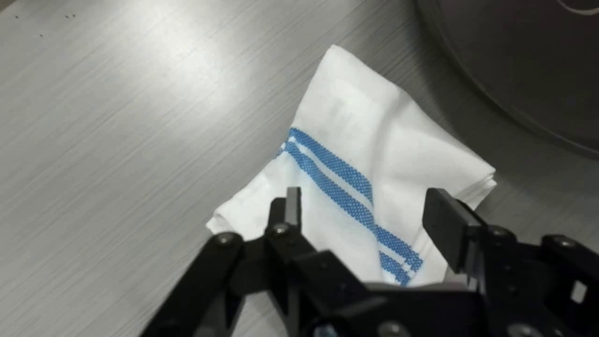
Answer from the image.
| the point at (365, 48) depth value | 26 cm |
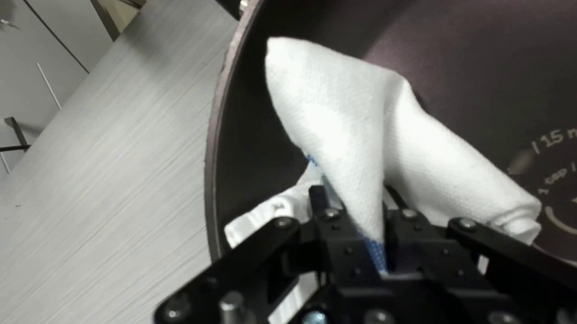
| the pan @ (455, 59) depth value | 16 cm |
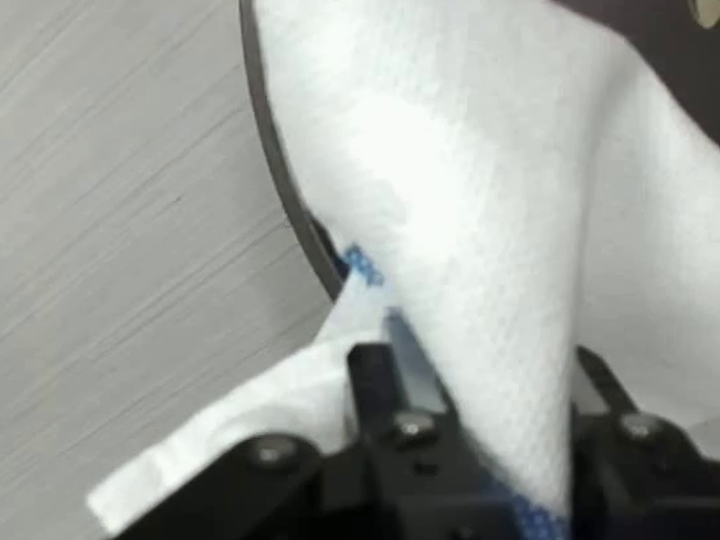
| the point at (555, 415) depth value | 14 cm |
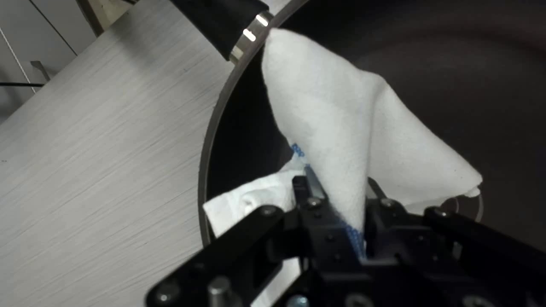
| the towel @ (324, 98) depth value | 13 cm |
